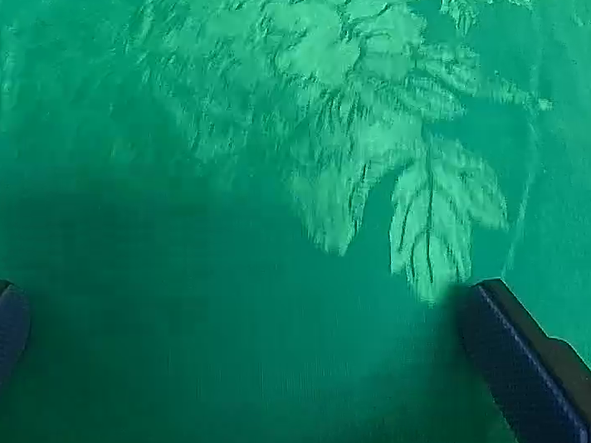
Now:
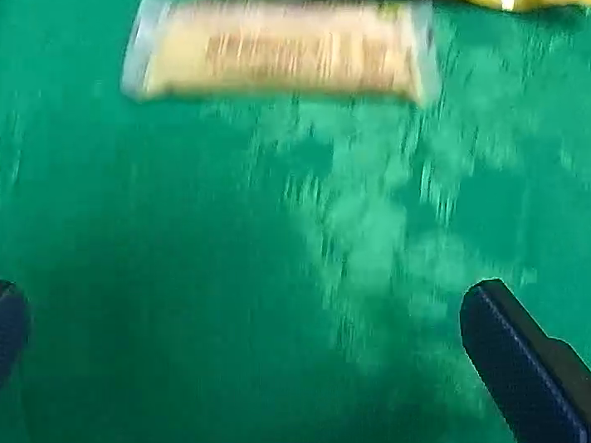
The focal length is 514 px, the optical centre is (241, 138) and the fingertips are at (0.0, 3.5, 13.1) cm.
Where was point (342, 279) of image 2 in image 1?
[359, 64]
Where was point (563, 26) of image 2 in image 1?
out of view
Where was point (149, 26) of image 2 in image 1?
out of view
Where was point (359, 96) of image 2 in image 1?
out of view
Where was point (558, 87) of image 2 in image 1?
out of view
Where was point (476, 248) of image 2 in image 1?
[493, 68]
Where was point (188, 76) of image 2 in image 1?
out of view
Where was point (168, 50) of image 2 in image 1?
out of view
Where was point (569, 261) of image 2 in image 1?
[583, 103]
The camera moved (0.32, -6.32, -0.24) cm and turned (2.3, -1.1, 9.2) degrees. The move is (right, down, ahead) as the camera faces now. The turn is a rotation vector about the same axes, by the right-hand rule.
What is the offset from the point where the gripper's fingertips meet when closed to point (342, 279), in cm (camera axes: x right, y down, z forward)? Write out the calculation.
Match in image 1: (359, 64)
Lens distortion: small
With the camera's turn undone = (359, 64) rotated by (-2.3, 1.1, -9.2) degrees = (357, 66)
Shift in y = 66 - 279 = -213 px
Pixels from centre = 66 - 138 = -72 px
Depth = (focal length · move down - pixels from centre · move ahead) / shift = (514 · (-6.32) - (-72) · (-0.24)) / (-213) = (-3248.48 - 17.28) / (-213) = -3265.76 / (-213) = 15.3 cm
Right of the camera ≈ 3.1 cm
Down from the camera ≈ 4.4 cm
From the fingertips = (right, down, depth) - fingertips = (3.1, 4.4, 15.3) - (0.0, 3.5, 13.1) = (3.1, 0.9, 2.2) cm
If I closed now, would that point be between the fingertips? no
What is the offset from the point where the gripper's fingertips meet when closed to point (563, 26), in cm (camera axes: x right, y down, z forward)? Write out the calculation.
Match in image 1: out of view, so can't triangulate
Estimated depth ≈ 18.0 cm
Right of the camera ≈ 13.4 cm
Down from the camera ≈ -4.7 cm
From the fingertips = (right, down, depth) - fingertips = (13.4, -4.7, 18.0) - (0.0, 3.5, 13.1) = (13.4, -8.2, 4.9) cm
If I closed now, would that point be between the fingertips? no
